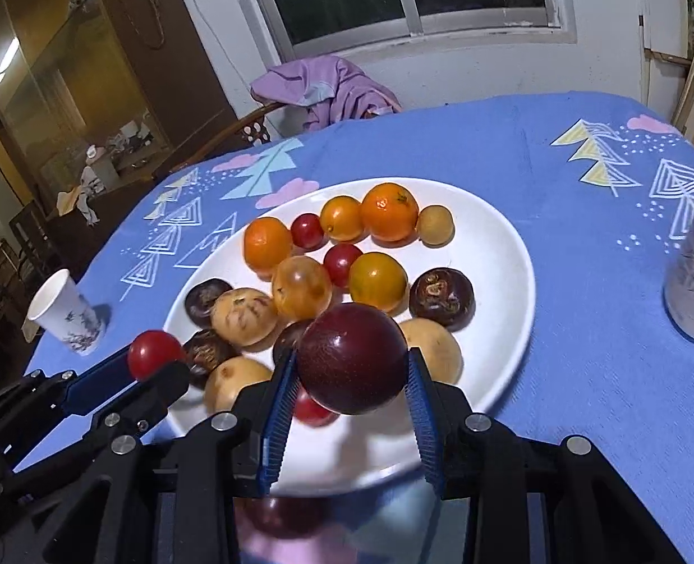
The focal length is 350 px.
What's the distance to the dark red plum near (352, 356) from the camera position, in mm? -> ~104 millimetres
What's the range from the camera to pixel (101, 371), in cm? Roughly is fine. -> ~13 centimetres
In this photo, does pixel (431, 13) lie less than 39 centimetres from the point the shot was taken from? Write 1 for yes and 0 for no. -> 0
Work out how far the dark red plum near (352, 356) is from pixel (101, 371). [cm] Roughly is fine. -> ~13 centimetres
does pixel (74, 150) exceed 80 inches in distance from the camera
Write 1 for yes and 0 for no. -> 0
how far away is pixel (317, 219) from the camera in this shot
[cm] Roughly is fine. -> ~29 centimetres
